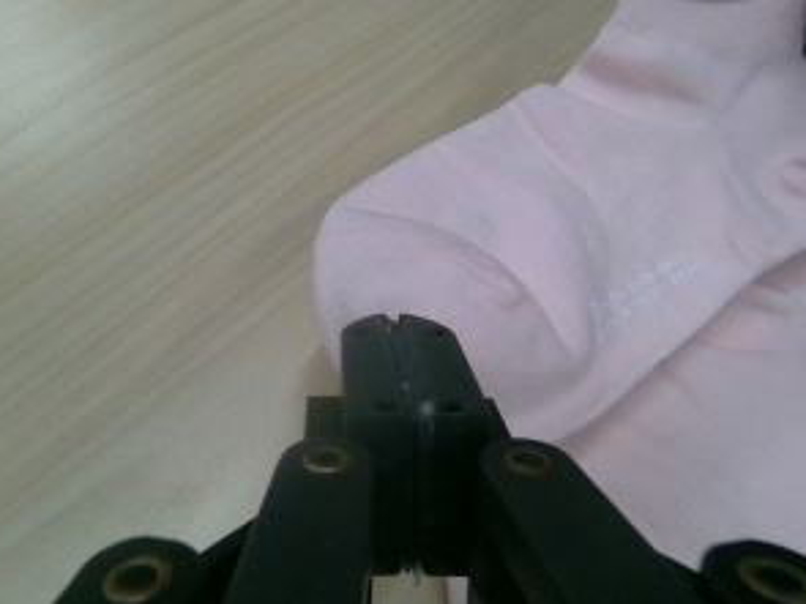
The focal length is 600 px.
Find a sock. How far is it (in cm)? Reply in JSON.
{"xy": [566, 230], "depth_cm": 14.6}
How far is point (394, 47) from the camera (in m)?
0.23
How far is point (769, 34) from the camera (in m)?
0.17
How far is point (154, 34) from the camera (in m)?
0.22
